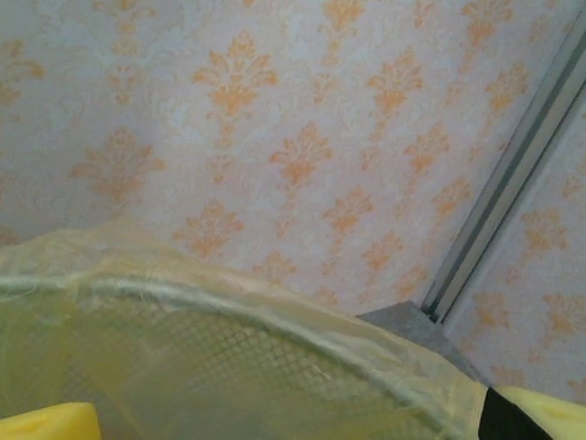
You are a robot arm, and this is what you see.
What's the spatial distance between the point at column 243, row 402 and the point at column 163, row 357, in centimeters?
3.2cm

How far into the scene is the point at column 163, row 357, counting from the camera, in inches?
6.0in

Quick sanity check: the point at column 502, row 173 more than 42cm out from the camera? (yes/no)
yes

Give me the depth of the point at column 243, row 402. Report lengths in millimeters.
162mm

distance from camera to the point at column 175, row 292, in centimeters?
14.6cm

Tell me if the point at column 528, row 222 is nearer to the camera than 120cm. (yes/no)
yes

